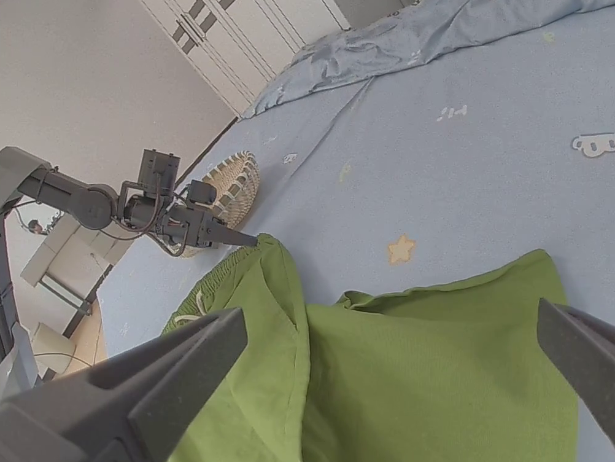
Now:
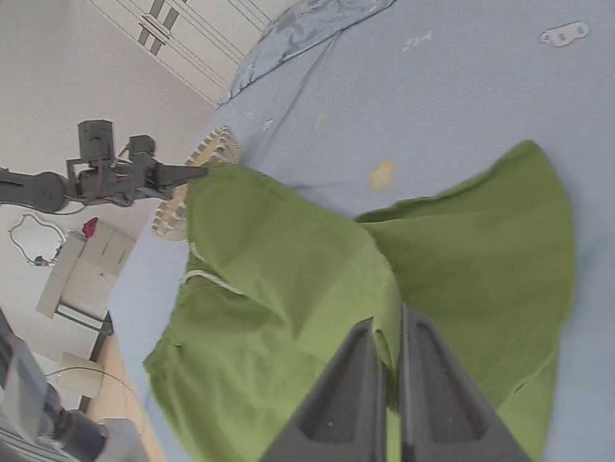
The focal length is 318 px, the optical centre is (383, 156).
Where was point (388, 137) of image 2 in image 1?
[411, 210]
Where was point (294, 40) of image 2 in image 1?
[327, 74]
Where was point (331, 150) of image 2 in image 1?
[353, 207]
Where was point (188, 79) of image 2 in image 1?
[215, 83]
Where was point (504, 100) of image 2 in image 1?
[529, 202]
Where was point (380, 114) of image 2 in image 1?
[406, 183]
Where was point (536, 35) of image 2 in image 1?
[568, 138]
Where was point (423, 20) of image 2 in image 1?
[459, 90]
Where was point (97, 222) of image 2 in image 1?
hidden
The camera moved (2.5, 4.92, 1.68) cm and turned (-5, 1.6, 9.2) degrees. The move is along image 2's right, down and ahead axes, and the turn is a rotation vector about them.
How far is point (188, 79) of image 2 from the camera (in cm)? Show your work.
Same point in image 1: (215, 83)
Lens distortion: too large to triangulate
Estimated depth ≈ 218.0 cm
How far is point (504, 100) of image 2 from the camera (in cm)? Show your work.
Same point in image 1: (529, 202)
Lens distortion: too large to triangulate
Estimated depth ≈ 28.5 cm
